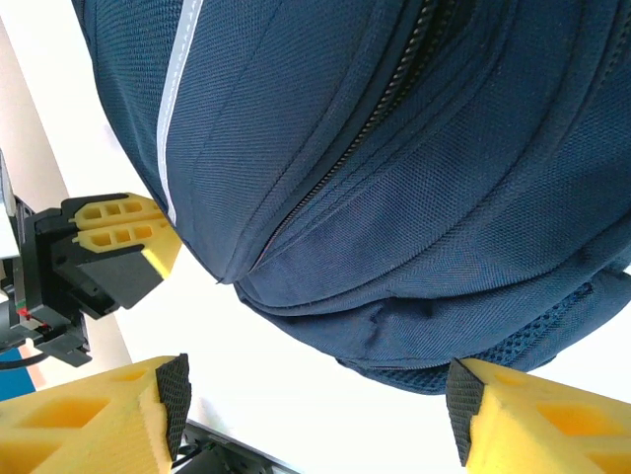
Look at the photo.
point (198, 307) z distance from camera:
44 cm
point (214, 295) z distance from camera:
40 cm
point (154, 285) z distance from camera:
26 cm
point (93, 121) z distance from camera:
48 cm
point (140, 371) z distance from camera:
8 cm
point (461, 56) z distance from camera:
9 cm
